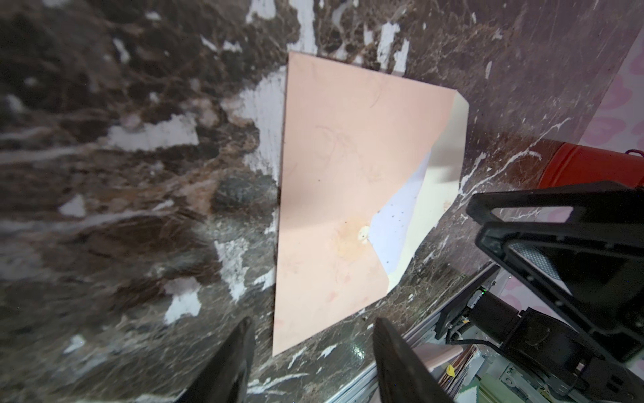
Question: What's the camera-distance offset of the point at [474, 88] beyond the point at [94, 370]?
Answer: around 7.1 cm

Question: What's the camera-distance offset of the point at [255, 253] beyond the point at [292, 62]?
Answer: around 2.7 cm

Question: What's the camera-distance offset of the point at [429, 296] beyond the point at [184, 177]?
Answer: around 21.8 cm

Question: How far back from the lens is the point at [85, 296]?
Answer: around 7.9 cm

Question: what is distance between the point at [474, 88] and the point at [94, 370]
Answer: around 25.7 cm

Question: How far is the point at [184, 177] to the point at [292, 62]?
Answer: around 5.7 cm

